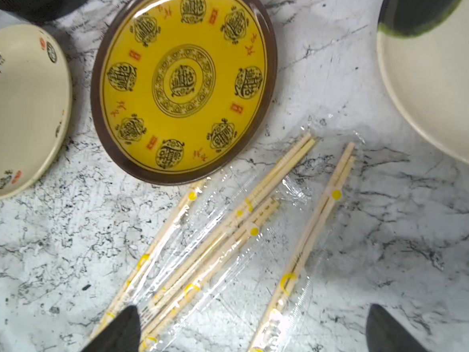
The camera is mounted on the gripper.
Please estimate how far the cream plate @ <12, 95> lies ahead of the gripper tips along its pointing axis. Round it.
That'd be 20 centimetres.
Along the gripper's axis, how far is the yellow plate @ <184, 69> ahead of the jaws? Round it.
I'd say 16 centimetres.
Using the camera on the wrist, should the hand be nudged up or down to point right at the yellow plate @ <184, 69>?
Go up to aim at the yellow plate @ <184, 69>.
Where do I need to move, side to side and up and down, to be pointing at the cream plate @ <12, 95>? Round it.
Jog 24 centimetres left and 3 centimetres up.
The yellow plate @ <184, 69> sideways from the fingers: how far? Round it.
Close to 6 centimetres left.
